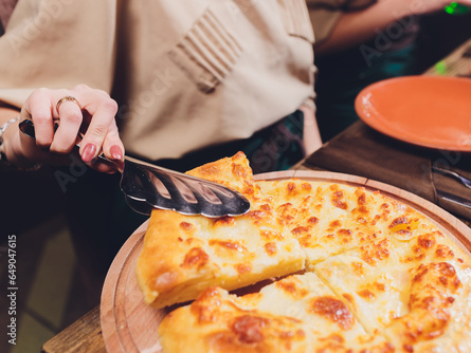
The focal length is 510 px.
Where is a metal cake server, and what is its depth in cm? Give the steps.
Position in the image: (167, 187)
Edge pixels: (21, 130), (243, 212)
Apparent size = √((243 − 21)² + (212 − 130)²) = 237 px
Real size ≈ 23.0 cm
Depth = focal length × real size ÷ apparent size = 510 × 23.0 ÷ 237 = 49.5 cm
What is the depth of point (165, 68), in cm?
65.8
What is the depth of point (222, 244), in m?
0.47
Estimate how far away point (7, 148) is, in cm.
61.7
